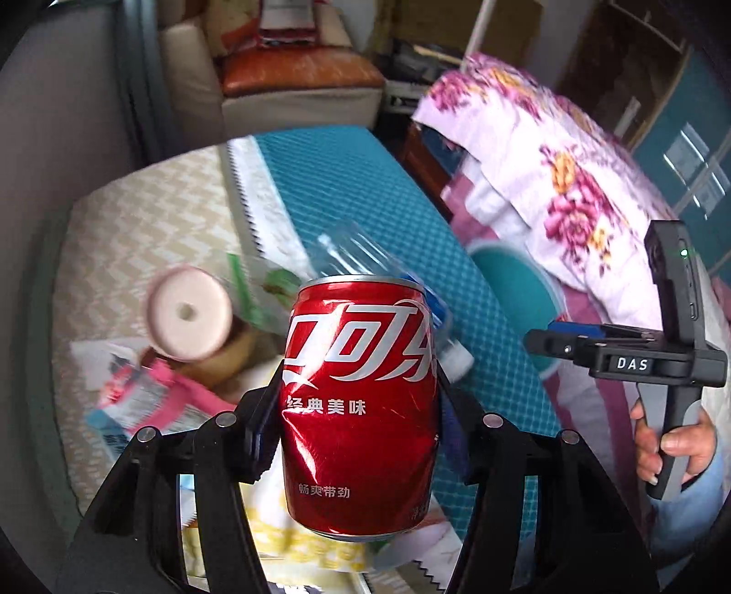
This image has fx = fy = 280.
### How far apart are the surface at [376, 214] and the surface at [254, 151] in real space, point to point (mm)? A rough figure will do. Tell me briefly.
That's roughly 208 millimetres.

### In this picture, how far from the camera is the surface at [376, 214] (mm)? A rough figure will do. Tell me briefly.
Approximately 328 millimetres.

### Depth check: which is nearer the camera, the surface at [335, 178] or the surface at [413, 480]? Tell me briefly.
The surface at [413, 480] is nearer the lens.

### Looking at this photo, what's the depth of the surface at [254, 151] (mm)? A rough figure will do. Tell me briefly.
Its depth is about 351 millimetres.

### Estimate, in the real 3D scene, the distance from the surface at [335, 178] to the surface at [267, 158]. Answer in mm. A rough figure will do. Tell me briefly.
106 millimetres

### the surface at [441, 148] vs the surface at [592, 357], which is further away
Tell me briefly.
Probably the surface at [441, 148].

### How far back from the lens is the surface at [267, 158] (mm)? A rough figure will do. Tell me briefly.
It's about 348 millimetres away.

